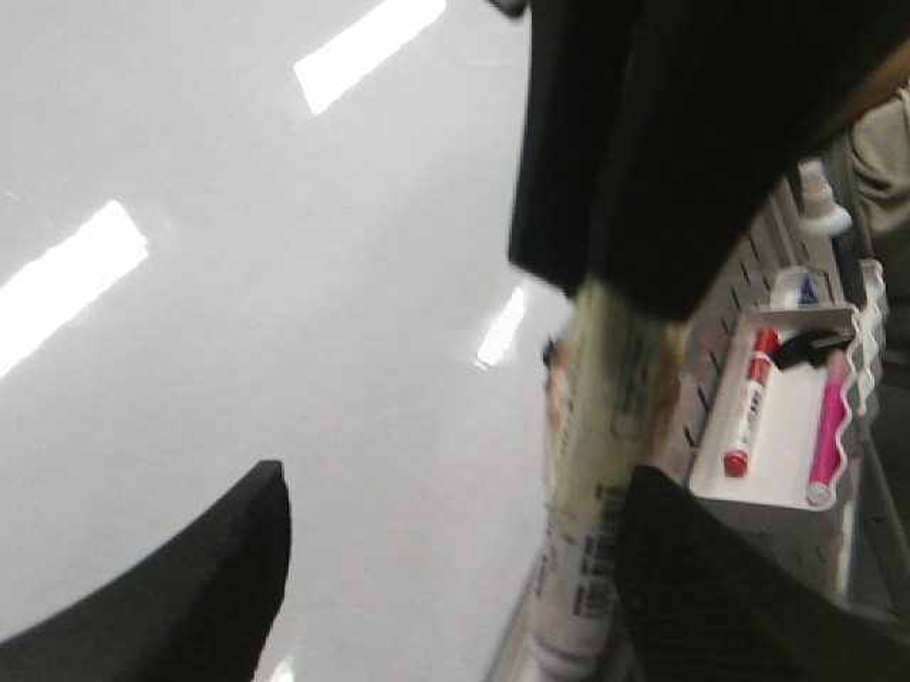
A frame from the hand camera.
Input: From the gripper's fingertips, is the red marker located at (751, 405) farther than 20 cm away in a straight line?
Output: yes
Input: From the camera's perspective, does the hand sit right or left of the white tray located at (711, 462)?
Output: left
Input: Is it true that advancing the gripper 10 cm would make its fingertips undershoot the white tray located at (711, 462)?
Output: yes
